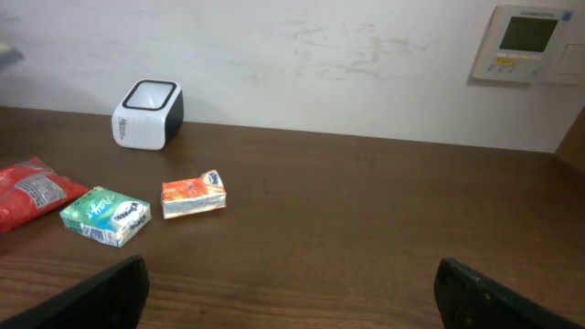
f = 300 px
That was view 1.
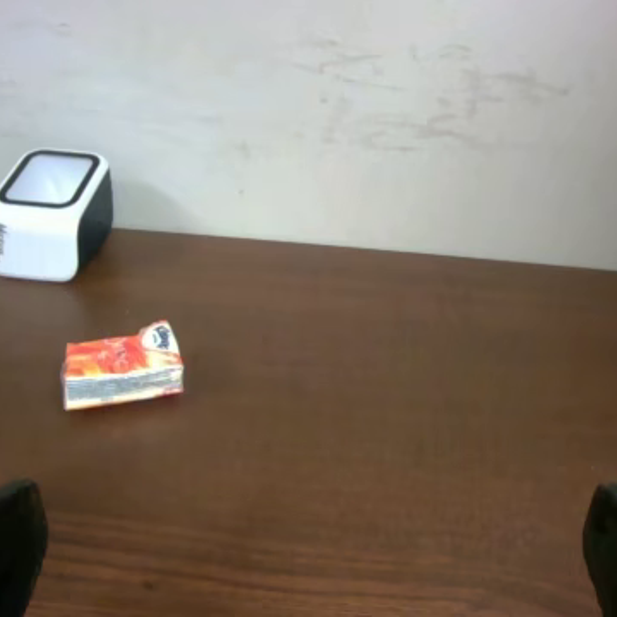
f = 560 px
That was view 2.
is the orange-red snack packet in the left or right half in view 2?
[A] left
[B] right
A
